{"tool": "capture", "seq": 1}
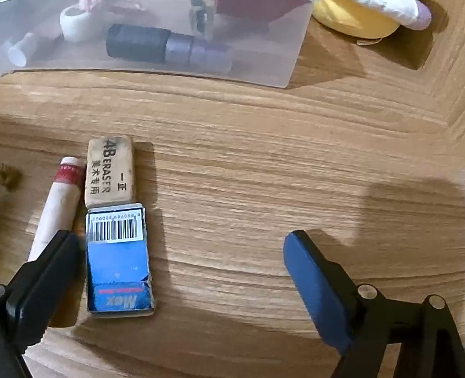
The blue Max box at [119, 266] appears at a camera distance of 4.1 in.
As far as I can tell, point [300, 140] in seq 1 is 6.4 in from the camera.
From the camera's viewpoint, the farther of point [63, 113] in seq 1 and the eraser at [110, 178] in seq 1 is point [63, 113] in seq 1.
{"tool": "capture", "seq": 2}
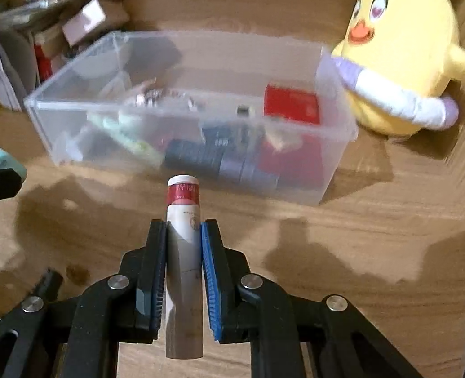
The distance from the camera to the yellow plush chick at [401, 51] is 7.4 in.
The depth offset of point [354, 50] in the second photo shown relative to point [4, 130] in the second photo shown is -1.7 in.
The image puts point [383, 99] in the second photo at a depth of 7.8 in.
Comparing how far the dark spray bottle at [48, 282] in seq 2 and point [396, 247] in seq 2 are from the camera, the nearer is the dark spray bottle at [48, 282] in seq 2.
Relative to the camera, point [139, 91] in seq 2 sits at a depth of 11.6 in.
